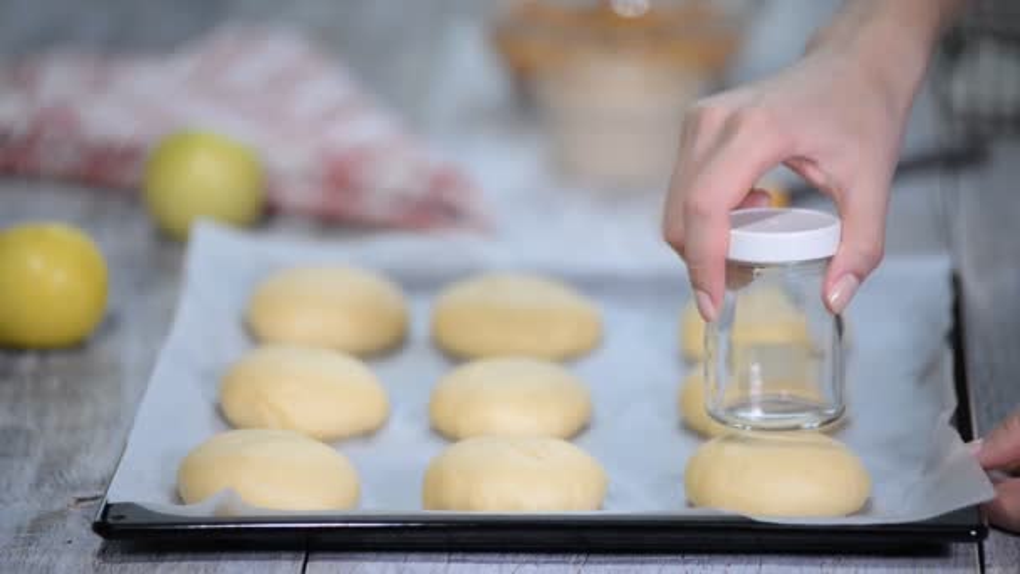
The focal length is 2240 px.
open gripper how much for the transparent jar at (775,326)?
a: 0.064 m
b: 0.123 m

a

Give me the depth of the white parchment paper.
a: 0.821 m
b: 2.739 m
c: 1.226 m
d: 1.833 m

c

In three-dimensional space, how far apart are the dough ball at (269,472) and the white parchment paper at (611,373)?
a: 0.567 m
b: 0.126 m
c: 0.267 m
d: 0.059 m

c

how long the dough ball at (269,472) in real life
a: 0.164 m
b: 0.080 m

b

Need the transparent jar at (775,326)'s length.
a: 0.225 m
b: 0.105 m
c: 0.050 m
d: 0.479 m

b

